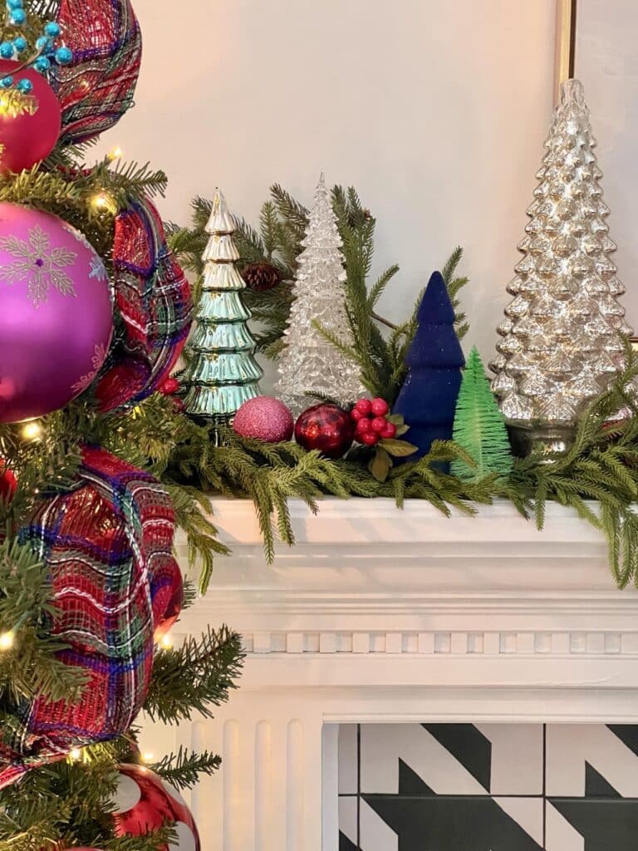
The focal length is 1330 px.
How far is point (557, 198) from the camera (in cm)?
136.5
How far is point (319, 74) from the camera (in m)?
1.480
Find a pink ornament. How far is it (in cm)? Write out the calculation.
Location: (263, 420)
Endpoints: (235, 415), (293, 425)
Apparent span = sqrt((293 - 235)^2 + (425 - 415)^2) = 59 px
True span: about 6.0 cm
Distance = focal length * true span / apparent span = 1330 * 6.0 / 59 = 135.3 cm
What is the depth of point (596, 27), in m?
1.447
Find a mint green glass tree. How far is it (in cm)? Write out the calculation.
Location: (221, 330)
Endpoints: (218, 189), (219, 422)
Apparent span = sqrt((219 - 218)^2 + (422 - 189)^2) = 233 px
True span: about 24.2 cm
Distance = focal length * true span / apparent span = 1330 * 24.2 / 233 = 138.1 cm
